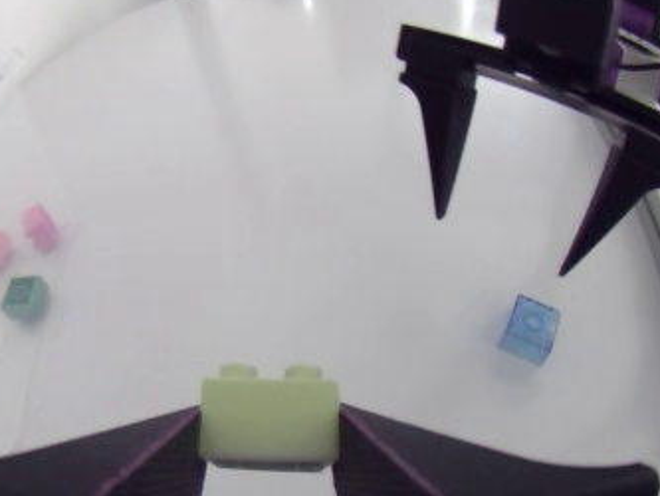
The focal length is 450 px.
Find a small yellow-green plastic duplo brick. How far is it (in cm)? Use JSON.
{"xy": [270, 417], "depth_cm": 9.9}
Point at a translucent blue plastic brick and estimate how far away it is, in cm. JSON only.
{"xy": [534, 318], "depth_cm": 23.8}
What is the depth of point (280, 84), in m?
0.472
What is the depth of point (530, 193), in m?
0.318
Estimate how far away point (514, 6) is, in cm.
11.6
